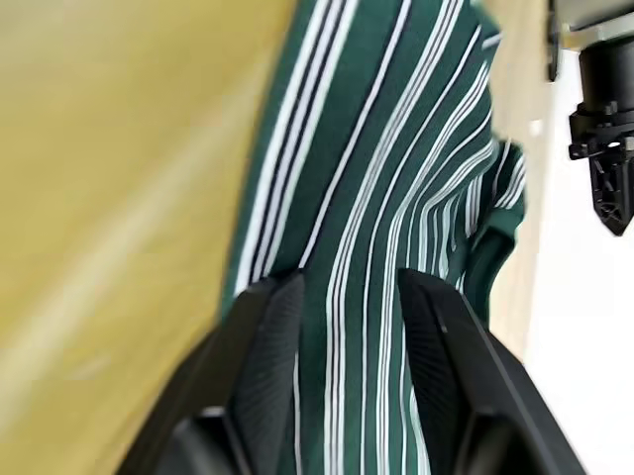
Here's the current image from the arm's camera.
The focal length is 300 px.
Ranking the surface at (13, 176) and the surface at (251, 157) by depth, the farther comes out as the surface at (251, 157).
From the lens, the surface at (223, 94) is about 81 mm away.
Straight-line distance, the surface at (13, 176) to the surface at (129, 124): 24 mm.
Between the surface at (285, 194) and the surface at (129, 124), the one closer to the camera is the surface at (129, 124).
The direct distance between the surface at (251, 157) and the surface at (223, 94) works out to 17 mm.
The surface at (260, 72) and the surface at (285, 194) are 35 mm apart.
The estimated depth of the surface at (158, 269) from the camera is 77 mm.
